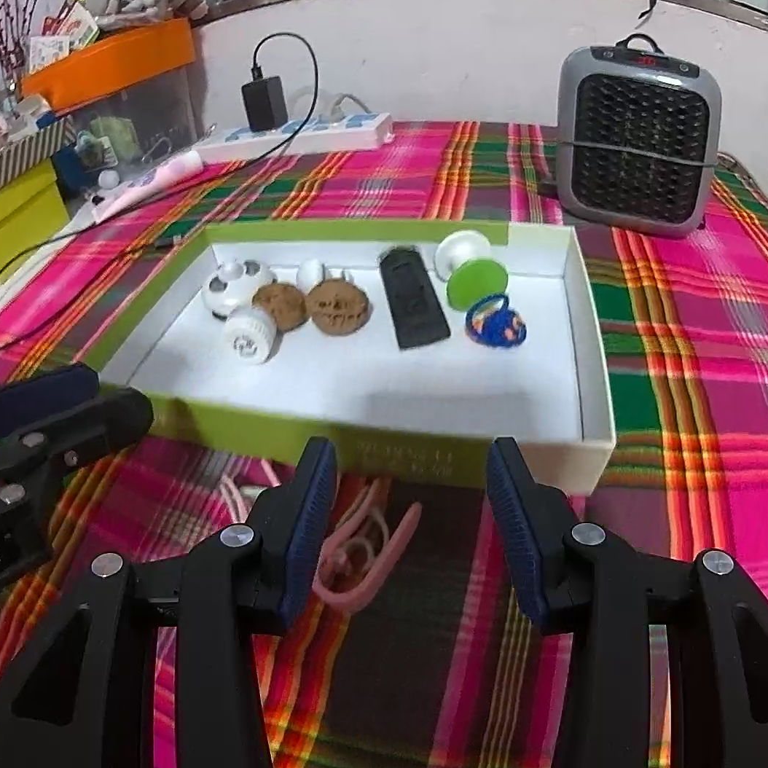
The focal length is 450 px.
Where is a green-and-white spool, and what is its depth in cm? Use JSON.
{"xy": [473, 275], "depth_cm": 22.4}
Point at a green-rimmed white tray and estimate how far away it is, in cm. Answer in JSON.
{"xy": [593, 387], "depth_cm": 17.0}
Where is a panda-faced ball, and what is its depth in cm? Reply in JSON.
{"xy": [230, 283], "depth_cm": 25.1}
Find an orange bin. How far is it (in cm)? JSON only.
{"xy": [112, 60], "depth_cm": 40.1}
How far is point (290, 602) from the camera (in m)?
0.067
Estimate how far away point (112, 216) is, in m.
0.419
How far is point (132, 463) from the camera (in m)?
0.182
